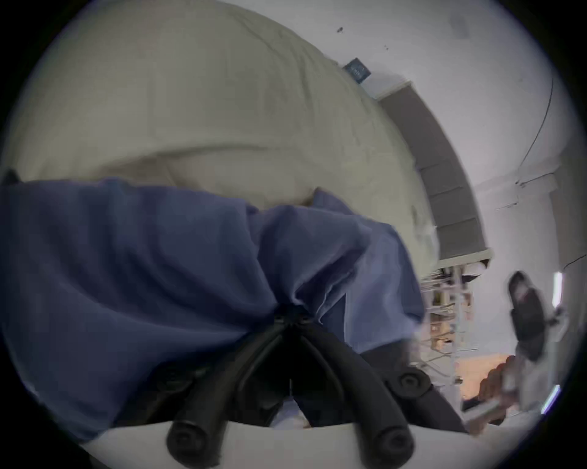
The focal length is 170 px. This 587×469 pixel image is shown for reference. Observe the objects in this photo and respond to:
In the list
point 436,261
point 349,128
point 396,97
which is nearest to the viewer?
point 349,128

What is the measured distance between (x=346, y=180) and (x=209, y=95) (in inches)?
7.75

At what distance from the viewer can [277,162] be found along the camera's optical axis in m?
0.149

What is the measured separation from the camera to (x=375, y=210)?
0.914 feet

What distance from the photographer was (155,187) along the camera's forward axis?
0.080 meters

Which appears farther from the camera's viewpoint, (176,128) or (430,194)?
(430,194)

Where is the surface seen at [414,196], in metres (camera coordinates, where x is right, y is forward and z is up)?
(0.496, 0.593, 0.162)

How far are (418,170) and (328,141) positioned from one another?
836 mm

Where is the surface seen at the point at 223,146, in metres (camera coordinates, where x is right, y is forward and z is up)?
(-0.054, 0.115, 0.068)

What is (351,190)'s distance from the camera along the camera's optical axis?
23.3 centimetres

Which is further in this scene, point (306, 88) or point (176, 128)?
point (306, 88)

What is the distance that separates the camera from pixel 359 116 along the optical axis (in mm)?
379

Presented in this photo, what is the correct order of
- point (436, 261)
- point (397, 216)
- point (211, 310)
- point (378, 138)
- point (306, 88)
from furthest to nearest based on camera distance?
1. point (436, 261)
2. point (378, 138)
3. point (397, 216)
4. point (306, 88)
5. point (211, 310)

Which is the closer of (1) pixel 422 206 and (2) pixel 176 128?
(2) pixel 176 128

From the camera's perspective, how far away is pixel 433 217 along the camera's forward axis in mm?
690

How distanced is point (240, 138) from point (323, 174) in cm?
10.4

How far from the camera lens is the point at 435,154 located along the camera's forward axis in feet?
2.158

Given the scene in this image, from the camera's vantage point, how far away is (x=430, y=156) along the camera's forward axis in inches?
26.73

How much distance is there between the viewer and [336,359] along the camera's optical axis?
0.057m

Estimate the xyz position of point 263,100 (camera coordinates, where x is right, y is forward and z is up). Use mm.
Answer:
(-34, 154, 151)

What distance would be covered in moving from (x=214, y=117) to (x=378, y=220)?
0.278 meters

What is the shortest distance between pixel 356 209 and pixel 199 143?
0.675 feet

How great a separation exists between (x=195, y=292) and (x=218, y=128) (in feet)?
0.402
